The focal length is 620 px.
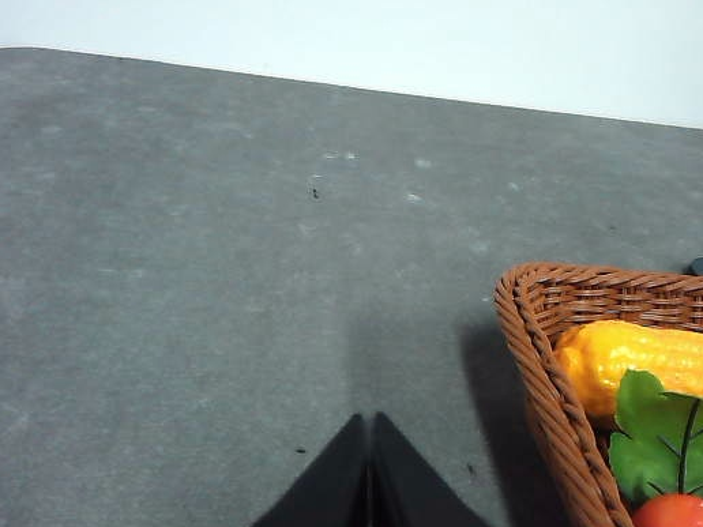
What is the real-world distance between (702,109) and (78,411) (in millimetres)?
783

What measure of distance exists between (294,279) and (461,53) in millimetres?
451

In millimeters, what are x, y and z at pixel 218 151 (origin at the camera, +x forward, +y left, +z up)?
(526, 111, 93)

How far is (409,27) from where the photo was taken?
70.0 centimetres

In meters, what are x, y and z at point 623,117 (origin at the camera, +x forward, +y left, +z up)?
(0.766, -0.338, 0.182)

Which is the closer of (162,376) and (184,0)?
(162,376)

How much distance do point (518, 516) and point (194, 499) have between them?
13.1 centimetres

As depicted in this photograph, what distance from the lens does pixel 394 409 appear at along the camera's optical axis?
0.30 meters

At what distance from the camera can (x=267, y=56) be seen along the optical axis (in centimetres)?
71.3

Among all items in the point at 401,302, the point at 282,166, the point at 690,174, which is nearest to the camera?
the point at 401,302

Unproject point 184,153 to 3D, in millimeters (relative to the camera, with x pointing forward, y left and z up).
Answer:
(515, 136, 90)

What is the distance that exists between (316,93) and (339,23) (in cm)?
8.0

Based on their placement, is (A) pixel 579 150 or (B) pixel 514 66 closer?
(A) pixel 579 150

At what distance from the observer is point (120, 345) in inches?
12.26

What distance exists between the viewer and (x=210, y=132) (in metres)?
0.56

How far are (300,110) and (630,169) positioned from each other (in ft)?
1.12

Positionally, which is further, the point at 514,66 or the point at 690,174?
the point at 514,66

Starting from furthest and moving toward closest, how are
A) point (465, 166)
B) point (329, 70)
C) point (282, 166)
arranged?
point (329, 70)
point (465, 166)
point (282, 166)

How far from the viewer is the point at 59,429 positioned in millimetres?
264

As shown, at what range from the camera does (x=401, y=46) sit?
0.71 meters

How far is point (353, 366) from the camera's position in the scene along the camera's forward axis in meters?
0.32

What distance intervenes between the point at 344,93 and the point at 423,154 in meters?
0.17

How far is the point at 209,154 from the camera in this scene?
1.701ft
